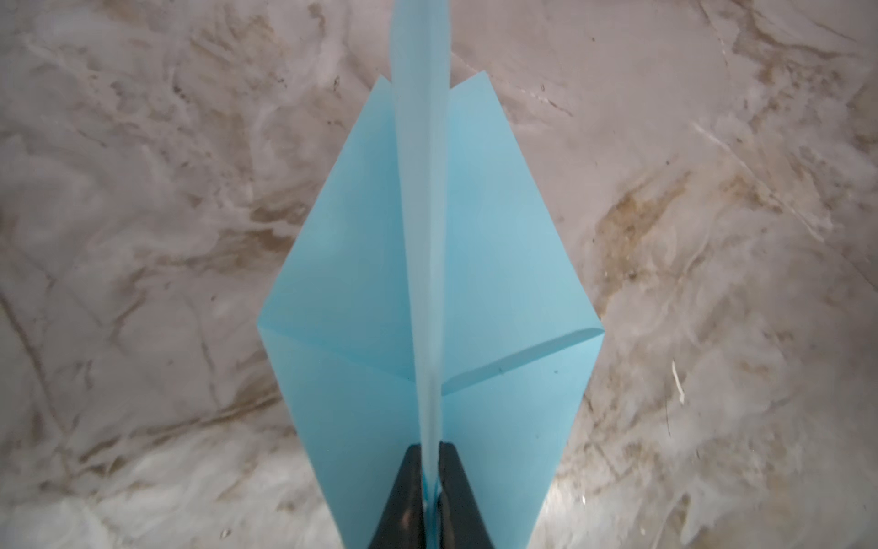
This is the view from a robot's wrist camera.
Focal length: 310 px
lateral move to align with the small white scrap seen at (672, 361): Right 0.114 metres.
